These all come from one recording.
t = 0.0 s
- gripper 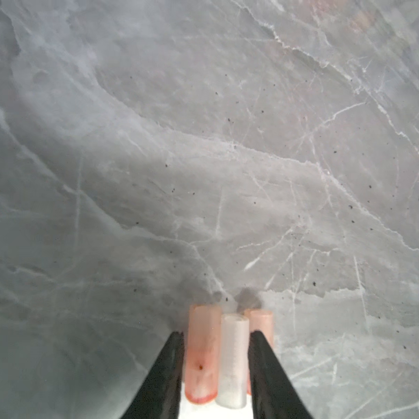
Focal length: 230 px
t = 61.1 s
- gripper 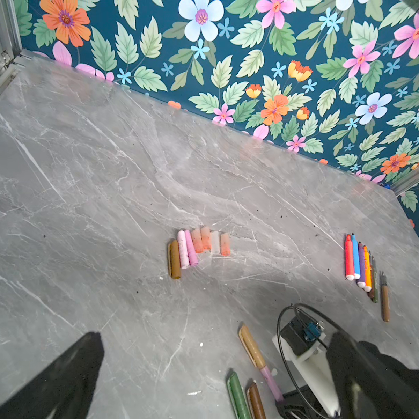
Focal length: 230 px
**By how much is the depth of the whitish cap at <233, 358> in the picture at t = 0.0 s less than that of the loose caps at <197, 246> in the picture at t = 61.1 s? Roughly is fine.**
11 in

